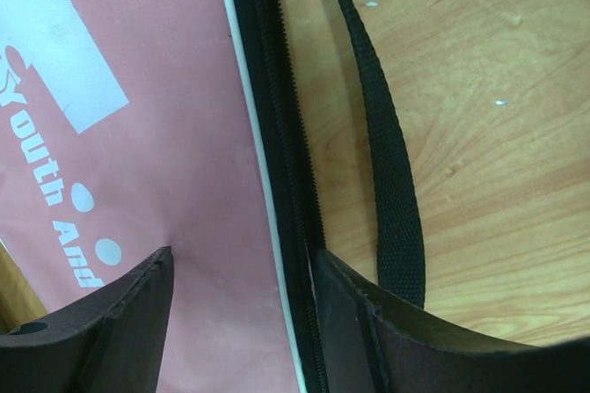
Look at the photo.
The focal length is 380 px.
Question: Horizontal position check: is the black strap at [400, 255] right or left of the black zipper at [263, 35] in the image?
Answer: right

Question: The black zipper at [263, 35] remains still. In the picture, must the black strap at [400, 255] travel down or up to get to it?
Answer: up

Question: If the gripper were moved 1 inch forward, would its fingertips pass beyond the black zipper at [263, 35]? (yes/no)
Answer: no

